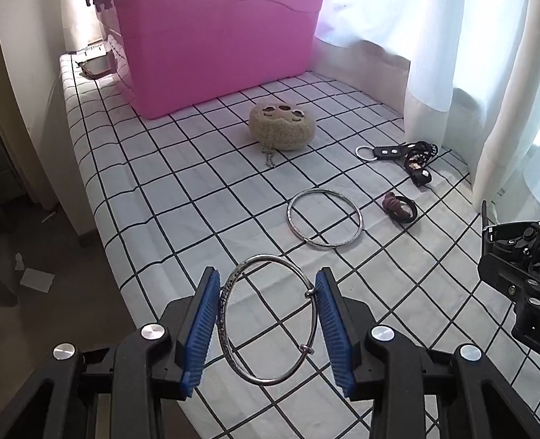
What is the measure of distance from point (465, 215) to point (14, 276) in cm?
146.3

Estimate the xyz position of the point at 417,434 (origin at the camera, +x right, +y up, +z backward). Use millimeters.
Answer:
(29, -43, -43)

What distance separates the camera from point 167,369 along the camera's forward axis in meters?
0.069

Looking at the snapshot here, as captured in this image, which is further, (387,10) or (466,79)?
(387,10)

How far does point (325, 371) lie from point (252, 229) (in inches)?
5.33

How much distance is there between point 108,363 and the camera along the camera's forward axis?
6.9 centimetres

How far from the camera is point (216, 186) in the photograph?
0.298 meters

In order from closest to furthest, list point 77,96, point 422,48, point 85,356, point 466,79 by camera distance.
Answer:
point 85,356
point 422,48
point 466,79
point 77,96

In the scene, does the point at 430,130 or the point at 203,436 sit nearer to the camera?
the point at 203,436

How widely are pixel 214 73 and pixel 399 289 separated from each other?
0.345 m

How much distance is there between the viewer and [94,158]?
310 mm

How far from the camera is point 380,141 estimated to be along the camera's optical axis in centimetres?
37.4

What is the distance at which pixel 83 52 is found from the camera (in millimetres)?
558

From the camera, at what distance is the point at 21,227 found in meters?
1.072

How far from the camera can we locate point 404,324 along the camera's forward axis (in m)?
0.218

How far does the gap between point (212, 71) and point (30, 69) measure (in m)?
0.641

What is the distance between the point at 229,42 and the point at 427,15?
0.254m

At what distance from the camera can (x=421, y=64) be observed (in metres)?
0.303

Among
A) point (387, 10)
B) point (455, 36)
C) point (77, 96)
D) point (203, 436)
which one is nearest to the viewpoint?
point (203, 436)

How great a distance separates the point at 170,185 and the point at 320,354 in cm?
21.0

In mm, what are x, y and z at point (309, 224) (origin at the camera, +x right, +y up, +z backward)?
(36, -4, -276)

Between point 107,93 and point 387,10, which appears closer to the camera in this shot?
point 387,10

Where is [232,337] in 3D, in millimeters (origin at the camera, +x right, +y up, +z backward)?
(-26, -85, -205)
